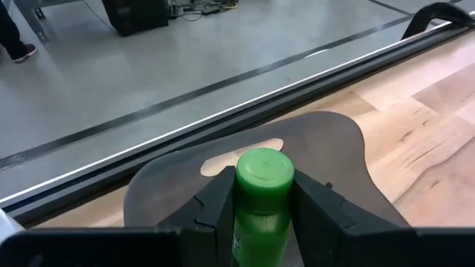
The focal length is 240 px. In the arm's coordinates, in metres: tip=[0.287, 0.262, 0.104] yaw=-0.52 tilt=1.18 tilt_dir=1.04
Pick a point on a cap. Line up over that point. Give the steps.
Cap: at (264, 172)
Going straight down, the gripper lands at: (261, 177)
Error right in the picture ≈ -0.001 m
Error up in the picture ≈ -0.010 m, after correcting for the viewing angle (in raw pixels, the point is above the landing spot)
Picture right, in the arm's axes = (cos(yaw), sin(yaw)) = (cos(-0.52), sin(-0.52)) = (0.868, -0.497)
Picture up, in the arm's axes = (-sin(yaw), cos(yaw)) = (0.497, 0.868)
Move = error right × picture right + error up × picture up = -0.001 × (0.868, -0.497) + (-0.010) × (0.497, 0.868) = (-0.006, -0.008) m
Goal = tip + move = (0.287, 0.262) + (-0.006, -0.008) = (0.281, 0.254) m
Length of the move = √((-0.006)² + (-0.008)²) = 0.010 m
Lined up before moving (within 0.02 m)? 0.010 < 0.02, so yes
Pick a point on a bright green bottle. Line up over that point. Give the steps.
Bright green bottle: at (263, 222)
Going straight down, the gripper lands at: (261, 177)
Error right in the picture ≈ -0.001 m
Error up in the picture ≈ -0.022 m
Picture right, in the arm's axes = (cos(yaw), sin(yaw)) = (cos(-0.52), sin(-0.52)) = (0.868, -0.497)
Picture up, in the arm's axes = (-sin(yaw), cos(yaw)) = (0.497, 0.868)
Move = error right × picture right + error up × picture up = -0.001 × (0.868, -0.497) + (-0.022) × (0.497, 0.868) = (-0.012, -0.019) m
Goal = tip + move = (0.287, 0.262) + (-0.012, -0.019) = (0.275, 0.243) m
Length of the move = √((-0.012)² + (-0.019)²) = 0.022 m
Lined up before moving (within 0.02 m)? 0.022 ≥ 0.02, so no
